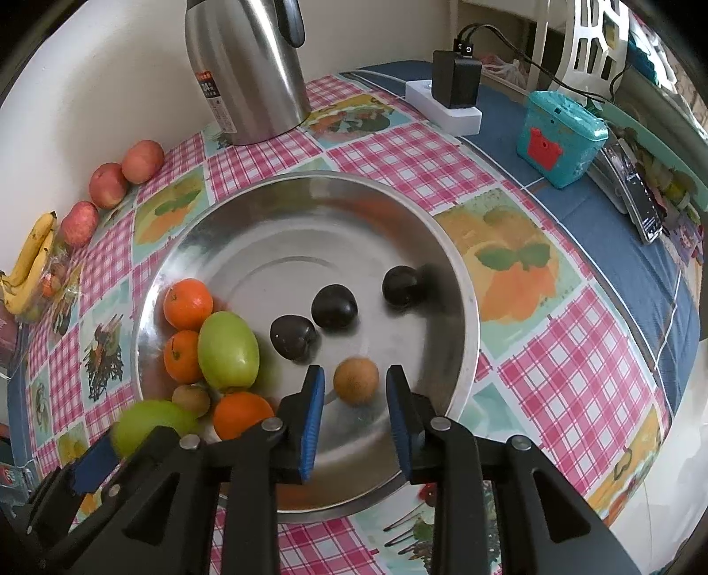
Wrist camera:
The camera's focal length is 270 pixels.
Measured in 3D, the distance from the surface at 126,326 to the surface at 406,182 is 12.0 inches.
Of the small round tan fruit at 355,380 and the wide steel dish at 309,211, nearest the camera position is the small round tan fruit.
Measured from the camera, the closer of the small brown fruit at 191,400 and the surface at 152,455 is the surface at 152,455.
The estimated depth of the surface at 536,449 from the camera is 2.4 inches.
The camera sees the surface at 126,326 at a depth of 7.9 inches.
